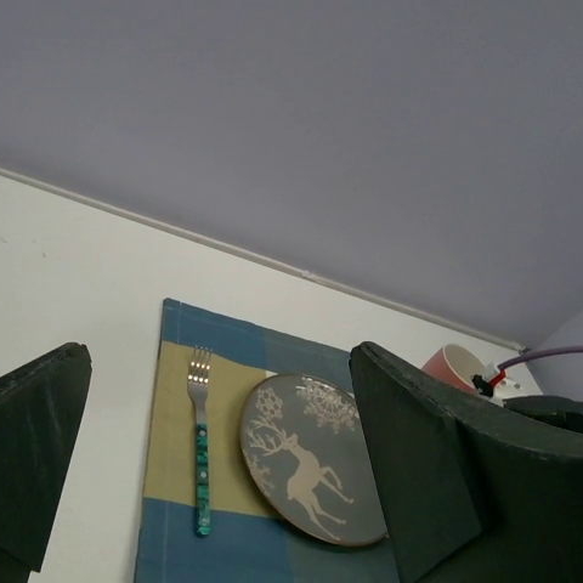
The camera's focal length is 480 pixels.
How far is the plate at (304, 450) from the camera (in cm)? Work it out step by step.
Real size ≈ 20.2 cm
Edges: (286, 374), (326, 540)
Apparent size = √((326 - 286)² + (540 - 374)²) = 171 px
Distance from the camera = focal length · real size / apparent size = 480 · 20.2 / 171 = 56.7 cm
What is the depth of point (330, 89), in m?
0.637
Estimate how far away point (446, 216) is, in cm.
78.0
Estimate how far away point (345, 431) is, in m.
0.590
